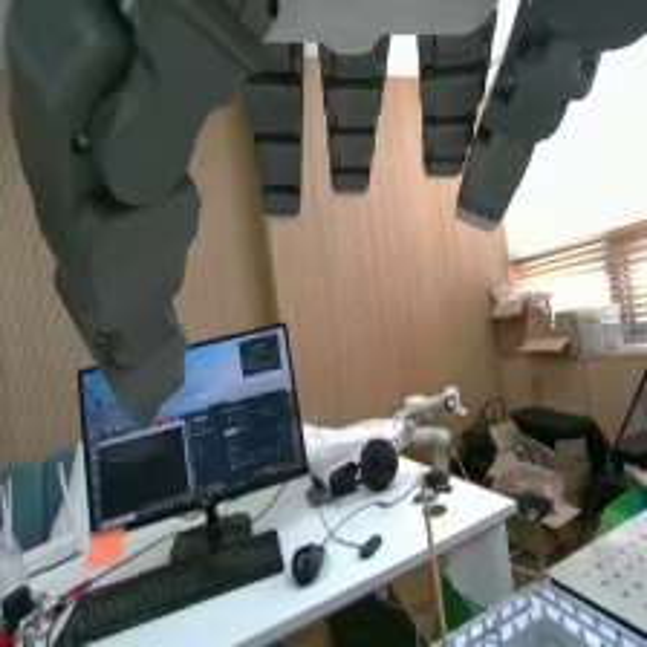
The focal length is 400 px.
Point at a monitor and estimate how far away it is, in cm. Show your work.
Pixel: (232, 428)
Opposite edges: (88, 453), (296, 405)
Size in pixels = √((296 − 88)² + (453 − 405)²) = 213 px
Physical size ≈ 52.6 cm
Distance = focal length × physical size ÷ size in pixels = 400 × 52.6 ÷ 213 = 98.8 cm
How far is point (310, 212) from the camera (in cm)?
281.2
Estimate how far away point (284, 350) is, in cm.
111.2
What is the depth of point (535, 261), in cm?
329.1
